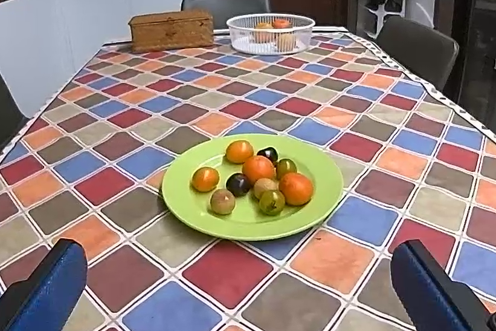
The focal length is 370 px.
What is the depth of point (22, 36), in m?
1.445
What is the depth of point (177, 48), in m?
1.107
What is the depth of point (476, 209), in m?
0.400
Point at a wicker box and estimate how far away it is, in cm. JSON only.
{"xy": [164, 29], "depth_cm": 107.7}
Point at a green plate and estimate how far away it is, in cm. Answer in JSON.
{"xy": [248, 223], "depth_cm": 40.1}
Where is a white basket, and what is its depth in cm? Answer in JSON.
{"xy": [254, 40], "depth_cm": 98.9}
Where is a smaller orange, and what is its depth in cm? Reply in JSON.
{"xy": [295, 185], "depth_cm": 41.3}
